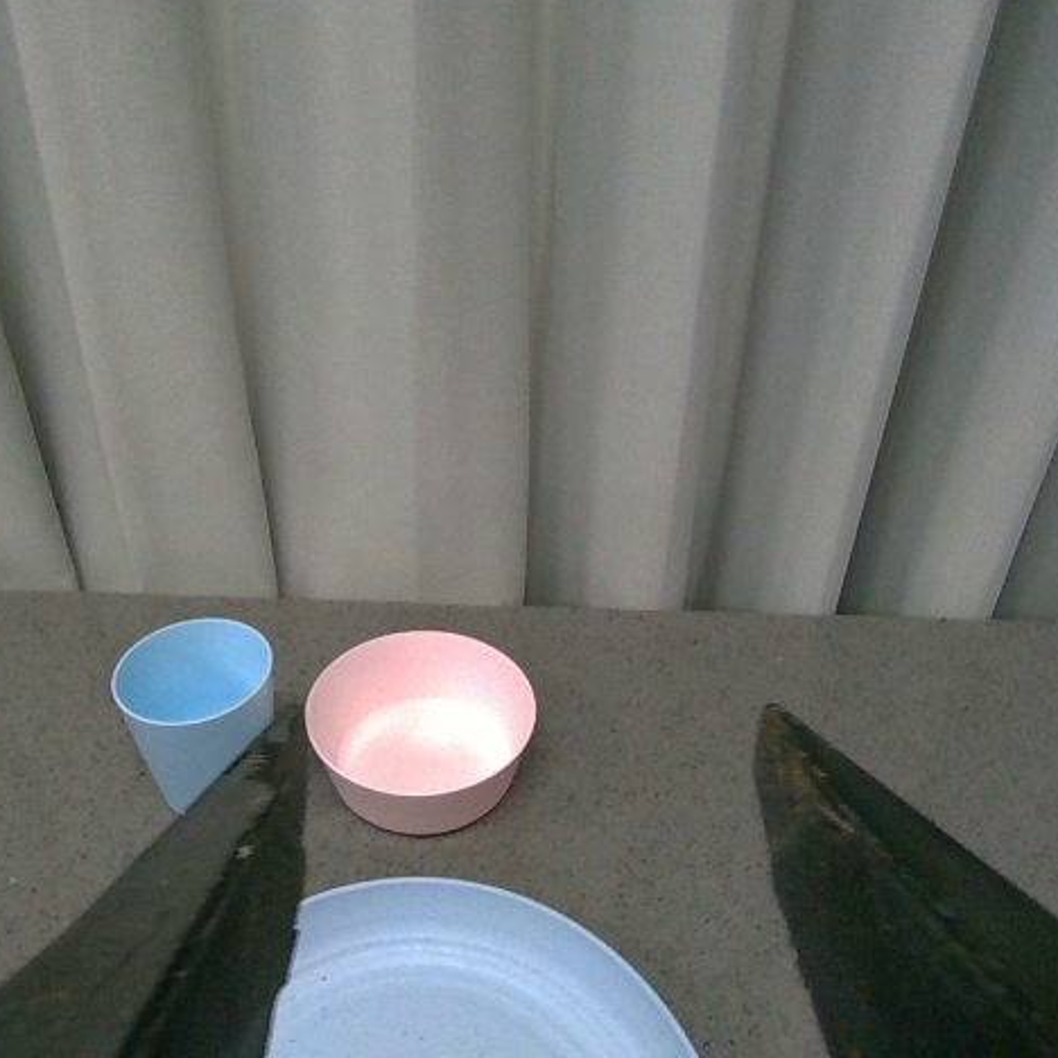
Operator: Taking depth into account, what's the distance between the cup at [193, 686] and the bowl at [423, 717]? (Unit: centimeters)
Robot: 13.3 centimeters
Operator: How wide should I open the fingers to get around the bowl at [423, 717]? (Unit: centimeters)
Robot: 11.7 centimeters
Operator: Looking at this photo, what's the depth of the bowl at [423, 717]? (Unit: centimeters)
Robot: 52.5 centimeters
